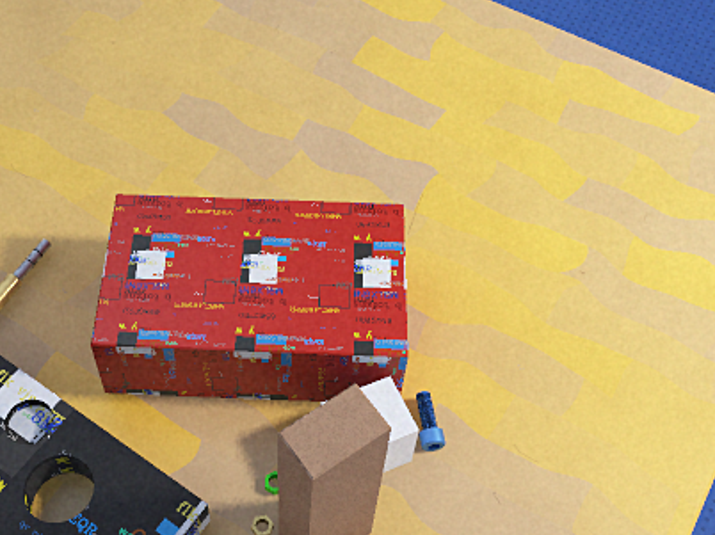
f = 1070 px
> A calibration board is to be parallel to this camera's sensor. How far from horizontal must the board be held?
33°
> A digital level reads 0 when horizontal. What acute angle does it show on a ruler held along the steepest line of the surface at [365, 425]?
0°
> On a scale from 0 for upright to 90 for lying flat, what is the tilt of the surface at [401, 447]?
1°
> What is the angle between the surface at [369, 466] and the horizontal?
90°
